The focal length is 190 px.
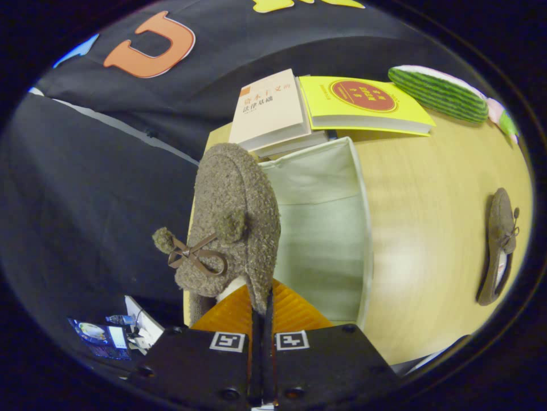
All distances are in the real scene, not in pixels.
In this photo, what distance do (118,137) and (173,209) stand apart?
0.49 meters

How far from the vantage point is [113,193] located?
1.851 feet

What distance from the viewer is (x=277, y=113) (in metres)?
0.33

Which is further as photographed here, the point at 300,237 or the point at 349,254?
the point at 300,237

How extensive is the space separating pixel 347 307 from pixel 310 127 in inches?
14.61

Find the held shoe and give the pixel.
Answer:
[231,222]

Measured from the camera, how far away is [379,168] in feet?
1.07

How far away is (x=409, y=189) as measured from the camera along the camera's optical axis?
0.28 m

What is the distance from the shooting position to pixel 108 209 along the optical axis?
545 mm

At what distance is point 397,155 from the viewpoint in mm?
312

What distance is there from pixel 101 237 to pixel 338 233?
84.0 centimetres

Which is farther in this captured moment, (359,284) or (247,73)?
(247,73)

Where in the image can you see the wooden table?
(431, 240)

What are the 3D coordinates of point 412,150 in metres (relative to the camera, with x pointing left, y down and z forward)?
(-0.293, -0.135, 0.296)

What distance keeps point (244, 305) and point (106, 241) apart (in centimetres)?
79.4

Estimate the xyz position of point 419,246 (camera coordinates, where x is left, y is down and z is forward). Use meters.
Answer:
(-0.248, 0.074, 0.238)

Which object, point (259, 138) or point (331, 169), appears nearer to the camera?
point (331, 169)

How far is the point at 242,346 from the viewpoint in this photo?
0.06m

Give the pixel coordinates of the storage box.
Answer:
(363, 228)

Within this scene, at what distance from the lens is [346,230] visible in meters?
0.31
